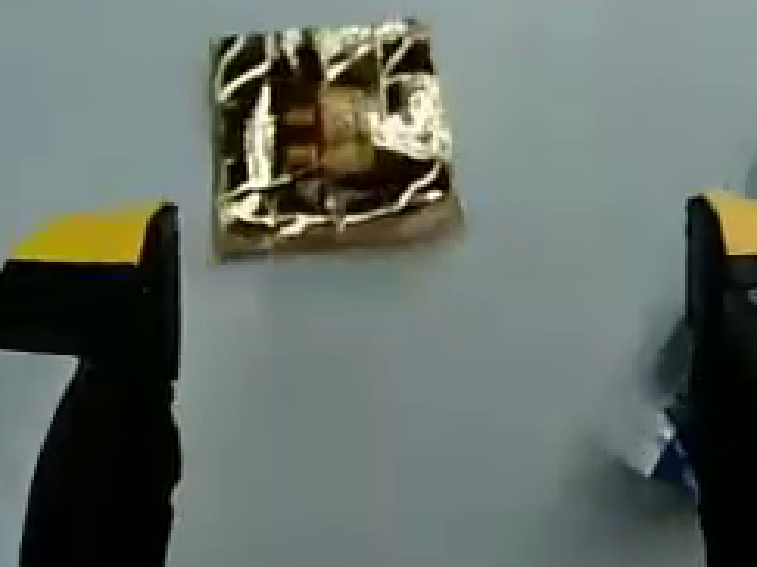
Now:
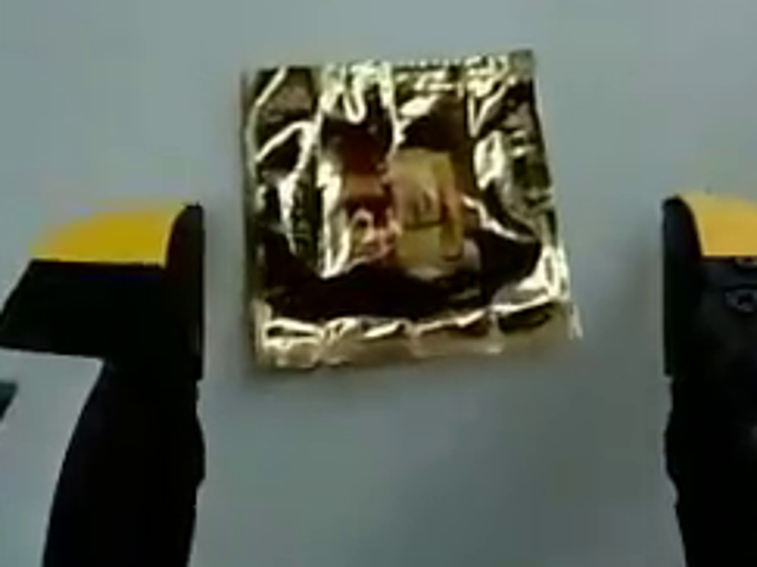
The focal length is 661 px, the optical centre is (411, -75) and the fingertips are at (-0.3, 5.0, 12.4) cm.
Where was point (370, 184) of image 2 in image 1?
[304, 114]
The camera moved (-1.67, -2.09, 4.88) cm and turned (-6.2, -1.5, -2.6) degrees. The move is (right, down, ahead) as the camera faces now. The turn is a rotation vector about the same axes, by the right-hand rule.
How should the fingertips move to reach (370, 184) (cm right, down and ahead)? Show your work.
Same point in image 1: (304, 114)
Lens distortion: small
Without the rotation = (304, 114) rotated by (6.2, 1.5, 2.6) degrees = (317, 34)
Shift in y = 34 − 184 = -150 px
Pixels from centre = 34 − (-75) = 109 px
Depth = (focal length × move down − pixels from centre × move ahead) / shift = (661 × (-2.09) − 109 × 4.88) / (-150) = (-1381.49 − 531.92) / (-150) = -1913.41 / (-150) = 12.8 cm
Right of the camera ≈ -0.8 cm
Down from the camera ≈ 5.2 cm
From the fingertips = (right, down, depth) − fingertips = (-0.8, 5.2, 12.8) − (-0.3, 5.0, 12.4) = (-0.5, 0.2, 0.4) cm
If I closed now, would that point be between the fingertips? yes
